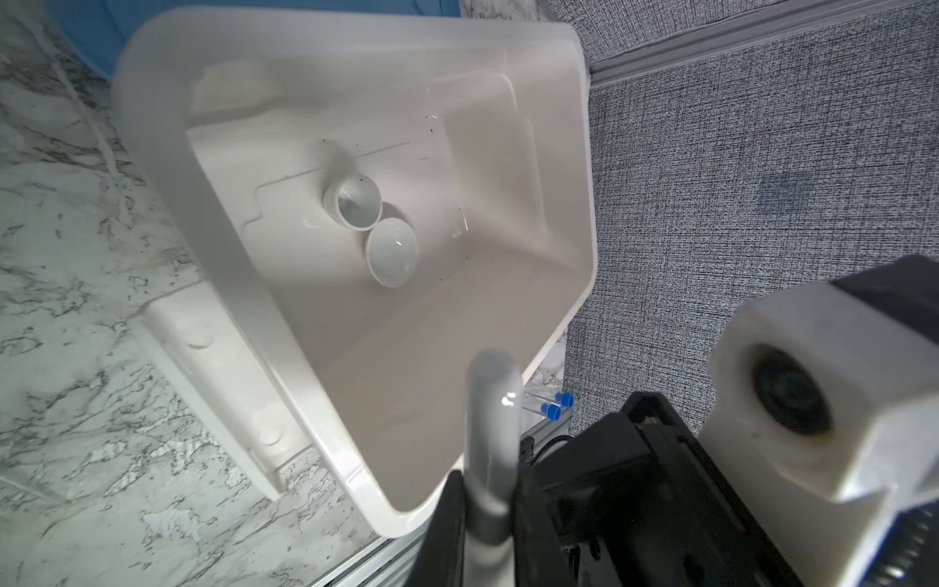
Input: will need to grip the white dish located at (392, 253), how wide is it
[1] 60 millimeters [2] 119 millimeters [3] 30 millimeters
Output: 1
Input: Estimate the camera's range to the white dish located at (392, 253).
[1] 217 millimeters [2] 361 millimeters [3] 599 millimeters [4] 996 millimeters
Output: 2
